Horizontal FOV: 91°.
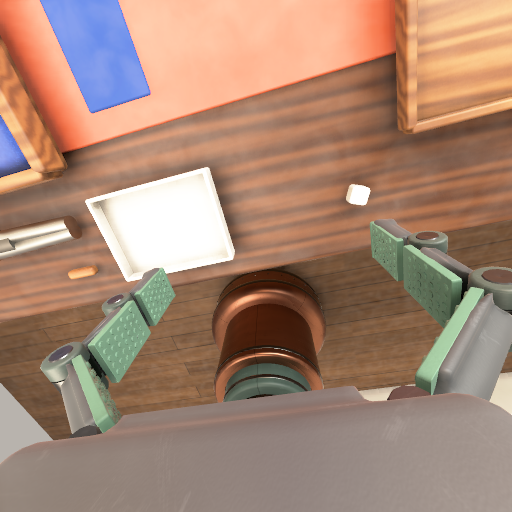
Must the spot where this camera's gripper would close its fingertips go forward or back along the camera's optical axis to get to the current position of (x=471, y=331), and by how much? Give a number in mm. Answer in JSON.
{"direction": "back", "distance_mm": 102}

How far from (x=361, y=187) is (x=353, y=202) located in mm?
19

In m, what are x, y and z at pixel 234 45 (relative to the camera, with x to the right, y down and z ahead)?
(-0.023, -0.223, 0.267)

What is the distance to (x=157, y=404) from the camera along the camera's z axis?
1.631 m

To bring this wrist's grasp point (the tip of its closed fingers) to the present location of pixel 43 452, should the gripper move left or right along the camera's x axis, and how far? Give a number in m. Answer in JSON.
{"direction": "left", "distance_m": 0.046}

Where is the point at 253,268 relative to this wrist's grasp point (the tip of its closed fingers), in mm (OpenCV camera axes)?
(-10, 15, 211)

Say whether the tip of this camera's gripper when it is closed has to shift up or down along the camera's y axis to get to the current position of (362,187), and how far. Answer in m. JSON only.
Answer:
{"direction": "up", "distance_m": 0.087}

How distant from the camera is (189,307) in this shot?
1.301m

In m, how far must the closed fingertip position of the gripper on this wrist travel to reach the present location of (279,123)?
0.208

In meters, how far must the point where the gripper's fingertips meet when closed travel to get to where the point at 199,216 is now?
0.196

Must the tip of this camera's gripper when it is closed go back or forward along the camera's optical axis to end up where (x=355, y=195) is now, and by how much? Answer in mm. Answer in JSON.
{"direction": "forward", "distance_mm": 139}

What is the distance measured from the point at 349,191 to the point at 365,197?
0.021m

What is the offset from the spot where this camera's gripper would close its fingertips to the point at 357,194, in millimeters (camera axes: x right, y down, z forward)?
(118, -79, 138)

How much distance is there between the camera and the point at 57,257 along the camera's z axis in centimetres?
38.9

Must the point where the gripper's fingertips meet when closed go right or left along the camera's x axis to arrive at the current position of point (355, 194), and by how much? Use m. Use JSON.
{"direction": "right", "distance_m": 0.116}

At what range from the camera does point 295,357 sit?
0.798 m

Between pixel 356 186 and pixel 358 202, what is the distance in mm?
20

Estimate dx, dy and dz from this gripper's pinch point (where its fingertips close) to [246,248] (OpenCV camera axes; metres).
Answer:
(-0.020, -0.015, 0.198)

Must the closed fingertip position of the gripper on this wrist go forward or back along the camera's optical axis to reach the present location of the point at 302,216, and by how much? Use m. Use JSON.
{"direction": "forward", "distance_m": 0.174}

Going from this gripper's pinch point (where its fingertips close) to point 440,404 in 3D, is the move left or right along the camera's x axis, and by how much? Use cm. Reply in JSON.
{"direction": "right", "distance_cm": 2.2}
